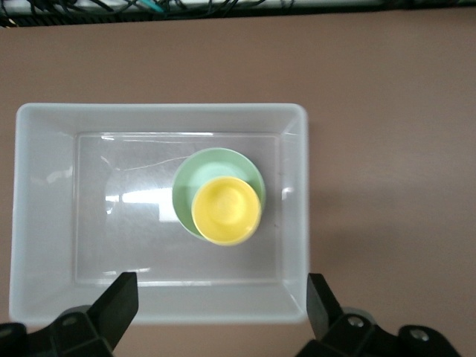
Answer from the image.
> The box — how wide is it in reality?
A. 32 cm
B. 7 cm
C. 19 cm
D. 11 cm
A. 32 cm
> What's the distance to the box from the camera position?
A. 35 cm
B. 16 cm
A. 35 cm
